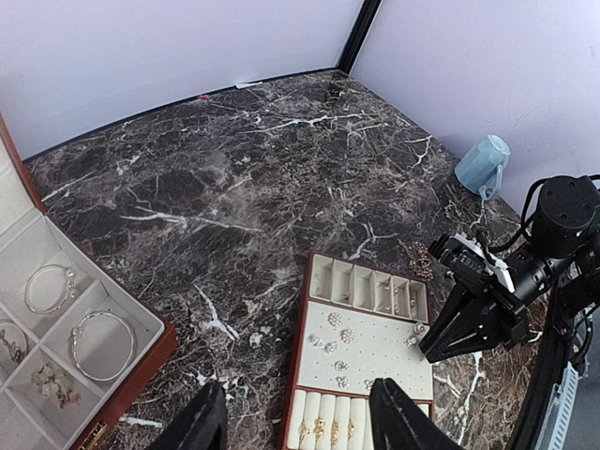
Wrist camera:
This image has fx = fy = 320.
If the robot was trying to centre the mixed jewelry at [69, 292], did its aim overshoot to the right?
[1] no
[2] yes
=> 2
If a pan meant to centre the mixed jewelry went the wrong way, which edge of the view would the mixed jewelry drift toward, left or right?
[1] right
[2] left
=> 2
